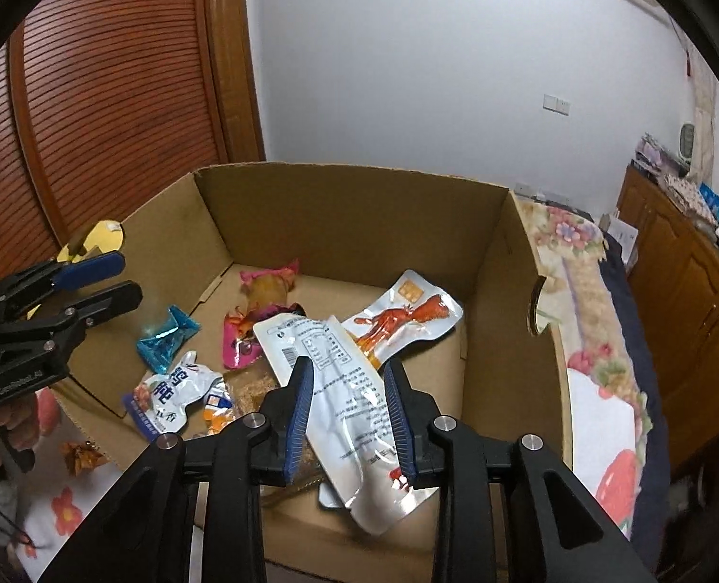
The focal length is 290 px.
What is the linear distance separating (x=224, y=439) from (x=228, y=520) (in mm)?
28

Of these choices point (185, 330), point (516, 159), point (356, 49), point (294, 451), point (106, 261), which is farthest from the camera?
point (516, 159)

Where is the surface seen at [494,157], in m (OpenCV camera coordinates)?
(0.839, -0.822, 1.526)

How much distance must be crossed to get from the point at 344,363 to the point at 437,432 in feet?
0.408

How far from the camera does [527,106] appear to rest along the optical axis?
122.5cm

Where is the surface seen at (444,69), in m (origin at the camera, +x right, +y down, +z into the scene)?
(0.494, -1.252, 1.250)

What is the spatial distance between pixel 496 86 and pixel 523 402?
70.15 inches

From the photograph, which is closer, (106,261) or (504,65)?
(106,261)

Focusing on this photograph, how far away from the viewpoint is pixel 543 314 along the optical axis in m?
0.604

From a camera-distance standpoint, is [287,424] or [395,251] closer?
[287,424]

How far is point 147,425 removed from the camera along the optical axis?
6.52 inches

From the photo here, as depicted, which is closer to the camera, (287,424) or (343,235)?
(287,424)

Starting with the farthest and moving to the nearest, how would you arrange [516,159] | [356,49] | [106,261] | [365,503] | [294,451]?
[516,159] > [356,49] > [106,261] > [365,503] > [294,451]

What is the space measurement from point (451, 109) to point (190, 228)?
1.687m

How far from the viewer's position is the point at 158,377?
203mm

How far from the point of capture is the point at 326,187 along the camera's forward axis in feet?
0.766

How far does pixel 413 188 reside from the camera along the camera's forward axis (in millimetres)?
210

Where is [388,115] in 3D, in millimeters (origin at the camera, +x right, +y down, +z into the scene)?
(189, -1080, 1559)

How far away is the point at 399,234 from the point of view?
0.241m

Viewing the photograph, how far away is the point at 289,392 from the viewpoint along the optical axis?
9.4 centimetres

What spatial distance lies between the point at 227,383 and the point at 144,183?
838 mm

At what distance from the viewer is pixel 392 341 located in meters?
0.230

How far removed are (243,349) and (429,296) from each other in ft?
0.544
